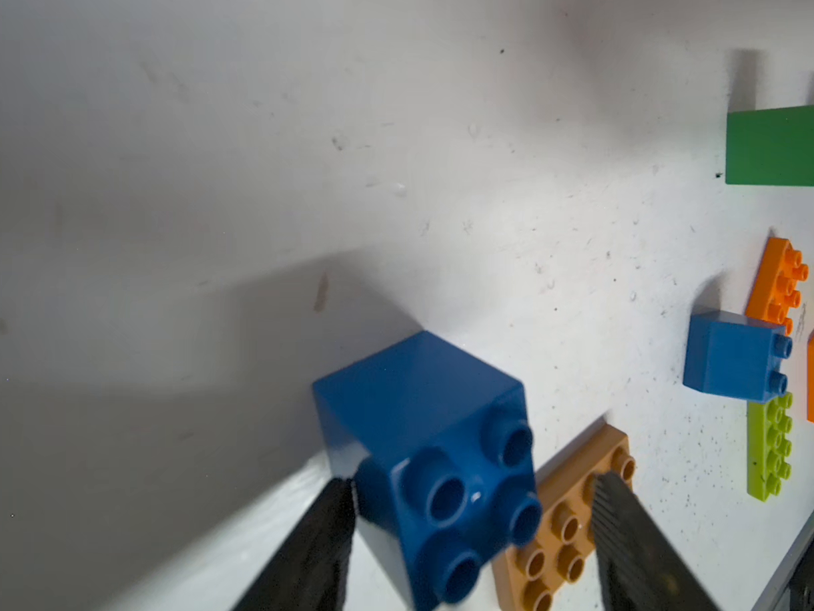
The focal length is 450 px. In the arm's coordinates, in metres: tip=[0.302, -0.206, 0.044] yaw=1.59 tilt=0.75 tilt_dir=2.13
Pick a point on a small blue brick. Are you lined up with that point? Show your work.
Small blue brick: pixel (420, 402)
Where the gripper would land, going straight down: (469, 494)
Gap right in the image ≈ -0.010 m
Gap up in the image ≈ 0.021 m
Image right, in the arm's axes = (cos(yaw), sin(yaw)) = (cos(1.59), sin(1.59)) = (-0.019, 1.000)
Image up, in the arm's axes = (-sin(yaw), cos(yaw)) = (-1.000, -0.019)
Move = gap right * image right + gap up * image up = -0.010 * (-0.019, 1.000) + 0.021 * (-1.000, -0.019) = (-0.021, -0.010) m
Target = tip + move = (0.302, -0.206) + (-0.021, -0.010) = (0.281, -0.216) m
Length of the move = sqrt((-0.021)^2 + (-0.010)^2) = 0.023 m
Lined up (within 0.02 m)? 0.023 >= 0.02, so no
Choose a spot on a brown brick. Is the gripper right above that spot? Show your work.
Brown brick: pixel (559, 534)
Where the gripper would land, going straight down: (469, 494)
Gap right in the image ≈ 0.051 m
Gap up in the image ≈ -0.044 m
Image right, in the arm's axes = (cos(yaw), sin(yaw)) = (cos(1.59), sin(1.59)) = (-0.019, 1.000)
Image up, in the arm's axes = (-sin(yaw), cos(yaw)) = (-1.000, -0.019)
Move = gap right * image right + gap up * image up = 0.051 * (-0.019, 1.000) + (-0.044) * (-1.000, -0.019) = (0.043, 0.052) m
Target = tip + move = (0.302, -0.206) + (0.043, 0.052) = (0.345, -0.154) m
Length of the move = sqrt(0.043^2 + 0.052^2) = 0.067 m
Lined up (within 0.02 m)? 0.067 >= 0.02, so no
